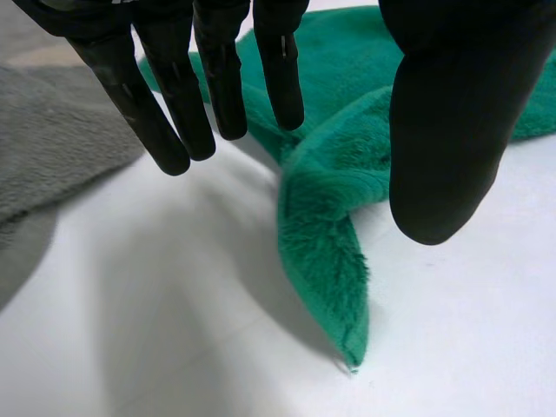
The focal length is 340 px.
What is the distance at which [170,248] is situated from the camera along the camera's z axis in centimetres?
17.8

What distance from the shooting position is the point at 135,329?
154 mm

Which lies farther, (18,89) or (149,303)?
(18,89)

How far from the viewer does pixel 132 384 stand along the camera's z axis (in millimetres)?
141

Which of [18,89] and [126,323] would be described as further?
[18,89]

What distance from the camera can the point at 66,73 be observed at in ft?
1.017

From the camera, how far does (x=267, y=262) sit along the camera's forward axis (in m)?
0.172

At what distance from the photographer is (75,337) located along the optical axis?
15.3 cm

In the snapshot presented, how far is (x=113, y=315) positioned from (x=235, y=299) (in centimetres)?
5.7

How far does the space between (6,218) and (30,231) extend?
0.013m

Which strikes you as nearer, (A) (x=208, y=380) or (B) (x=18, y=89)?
(A) (x=208, y=380)

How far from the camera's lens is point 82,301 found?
0.163 metres

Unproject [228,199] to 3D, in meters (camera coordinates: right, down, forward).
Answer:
(-0.029, -0.007, 0.196)

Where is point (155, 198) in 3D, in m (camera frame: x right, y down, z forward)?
(-0.072, -0.008, 0.198)

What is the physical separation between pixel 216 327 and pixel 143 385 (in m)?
0.037

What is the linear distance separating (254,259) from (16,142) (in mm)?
158

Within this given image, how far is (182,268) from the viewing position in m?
0.171

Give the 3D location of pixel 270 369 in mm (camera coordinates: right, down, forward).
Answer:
(-3, 67, 143)

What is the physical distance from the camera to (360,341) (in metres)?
0.140

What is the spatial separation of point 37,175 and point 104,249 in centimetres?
6.3

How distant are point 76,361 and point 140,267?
0.159ft
